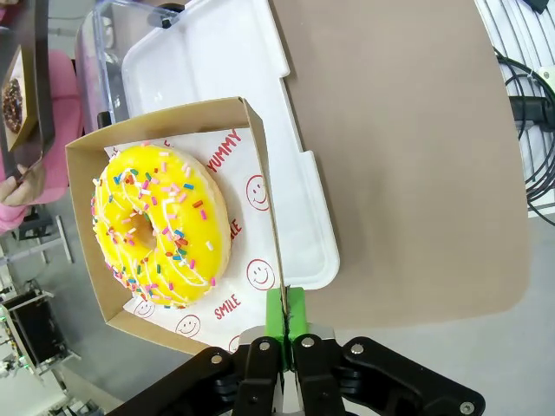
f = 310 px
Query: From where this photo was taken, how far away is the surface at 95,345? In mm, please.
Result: 2999 millimeters
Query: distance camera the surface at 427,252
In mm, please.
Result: 360 millimeters
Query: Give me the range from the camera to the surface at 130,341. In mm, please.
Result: 2495 millimeters
